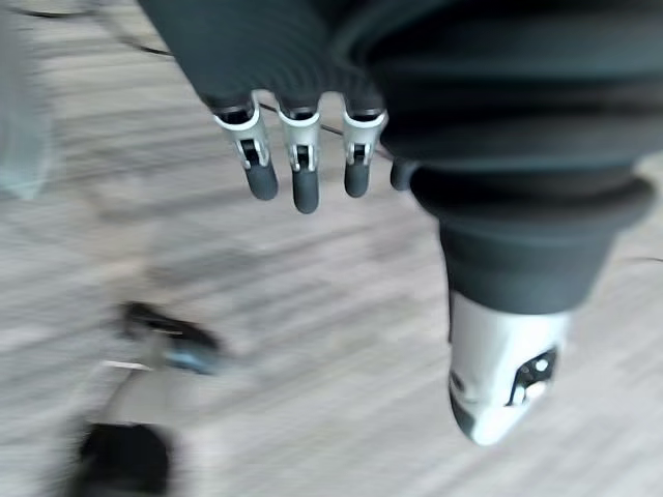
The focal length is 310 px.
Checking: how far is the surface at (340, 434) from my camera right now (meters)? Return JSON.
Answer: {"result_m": 0.639}
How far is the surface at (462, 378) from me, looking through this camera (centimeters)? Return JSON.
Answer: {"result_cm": 14.7}
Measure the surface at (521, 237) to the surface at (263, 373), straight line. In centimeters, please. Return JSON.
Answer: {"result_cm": 57.5}
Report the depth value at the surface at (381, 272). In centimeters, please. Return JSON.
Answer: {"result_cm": 65.9}
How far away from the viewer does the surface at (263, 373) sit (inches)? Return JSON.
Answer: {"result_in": 22.3}
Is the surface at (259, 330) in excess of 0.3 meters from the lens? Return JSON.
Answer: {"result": true}
